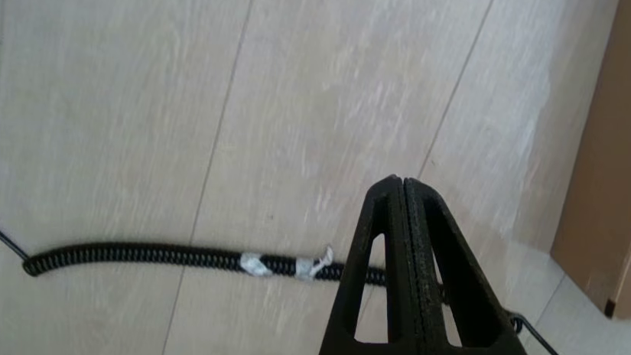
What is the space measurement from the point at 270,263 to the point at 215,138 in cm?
14.4

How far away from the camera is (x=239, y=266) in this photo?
0.54m

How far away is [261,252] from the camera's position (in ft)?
1.81

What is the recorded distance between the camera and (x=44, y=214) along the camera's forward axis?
21.62 inches

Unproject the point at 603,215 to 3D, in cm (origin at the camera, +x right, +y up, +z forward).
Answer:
(27.4, -3.6, 44.6)

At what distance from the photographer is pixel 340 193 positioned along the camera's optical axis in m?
0.53

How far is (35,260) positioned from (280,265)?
0.26 m

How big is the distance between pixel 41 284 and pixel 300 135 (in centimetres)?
34.2

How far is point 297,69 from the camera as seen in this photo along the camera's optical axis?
0.49m

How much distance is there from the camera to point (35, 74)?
505 millimetres

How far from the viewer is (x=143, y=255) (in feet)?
1.78

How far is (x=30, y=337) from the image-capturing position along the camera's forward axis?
1.970 ft

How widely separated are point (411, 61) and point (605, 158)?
209 millimetres

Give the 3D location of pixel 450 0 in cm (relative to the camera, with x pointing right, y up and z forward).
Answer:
(12.7, 16.5, 46.6)

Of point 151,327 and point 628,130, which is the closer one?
point 628,130

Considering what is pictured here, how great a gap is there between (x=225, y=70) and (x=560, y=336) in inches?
19.42

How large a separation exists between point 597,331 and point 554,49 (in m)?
0.34

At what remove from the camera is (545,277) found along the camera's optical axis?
0.55 metres

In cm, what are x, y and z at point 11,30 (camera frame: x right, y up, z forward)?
(-28.0, 13.5, 49.4)
